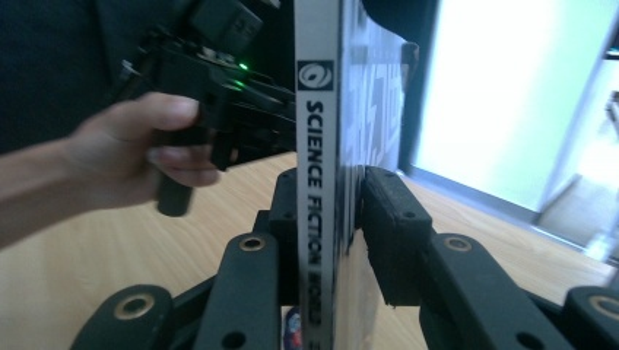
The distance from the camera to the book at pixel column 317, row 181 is 0.062 meters.
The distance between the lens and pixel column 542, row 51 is 1.457 meters.
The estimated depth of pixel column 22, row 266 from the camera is 0.360 meters.
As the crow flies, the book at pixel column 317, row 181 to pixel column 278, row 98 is 0.180 meters.
